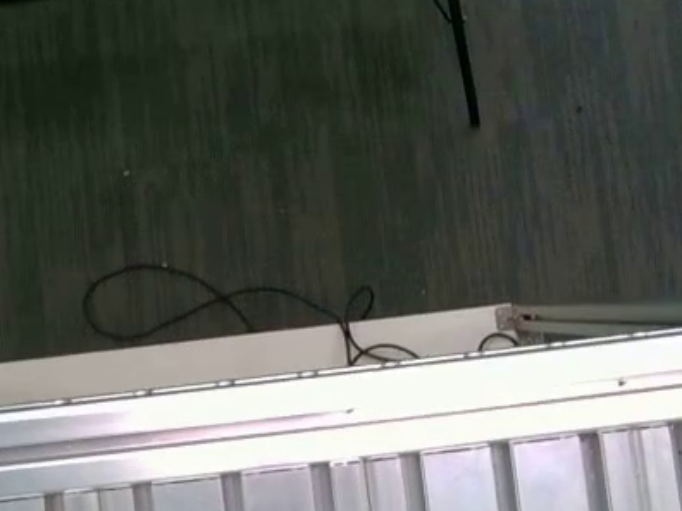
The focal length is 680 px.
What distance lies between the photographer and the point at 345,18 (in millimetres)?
1100

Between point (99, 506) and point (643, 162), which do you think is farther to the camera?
point (643, 162)

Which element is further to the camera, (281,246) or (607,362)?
(281,246)

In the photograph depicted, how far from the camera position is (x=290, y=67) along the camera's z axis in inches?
42.71

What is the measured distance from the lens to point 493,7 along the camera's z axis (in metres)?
1.12

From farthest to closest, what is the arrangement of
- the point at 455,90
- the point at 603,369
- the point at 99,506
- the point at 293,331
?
the point at 455,90, the point at 293,331, the point at 603,369, the point at 99,506

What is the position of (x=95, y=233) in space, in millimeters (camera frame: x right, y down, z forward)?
(-386, -35, 1037)

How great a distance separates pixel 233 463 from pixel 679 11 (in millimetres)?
1144

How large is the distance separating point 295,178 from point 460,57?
306 mm

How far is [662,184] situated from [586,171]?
12.1cm

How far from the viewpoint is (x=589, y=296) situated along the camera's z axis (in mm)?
1102

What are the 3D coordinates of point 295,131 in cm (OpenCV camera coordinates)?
(-7.4, -19.4, 107.7)

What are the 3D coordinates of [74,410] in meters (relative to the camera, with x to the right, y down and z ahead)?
(-0.117, 0.068, 0.287)

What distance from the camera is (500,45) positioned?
1.12 m

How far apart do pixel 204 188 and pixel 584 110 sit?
2.002 feet

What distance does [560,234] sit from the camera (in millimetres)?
1104

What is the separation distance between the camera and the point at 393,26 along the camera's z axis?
3.627ft

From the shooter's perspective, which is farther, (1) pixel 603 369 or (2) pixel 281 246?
(2) pixel 281 246

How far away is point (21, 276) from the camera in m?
1.02

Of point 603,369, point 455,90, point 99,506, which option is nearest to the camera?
point 99,506

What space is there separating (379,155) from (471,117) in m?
0.15

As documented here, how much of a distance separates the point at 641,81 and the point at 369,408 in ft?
3.32

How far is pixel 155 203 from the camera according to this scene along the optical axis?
41.29 inches
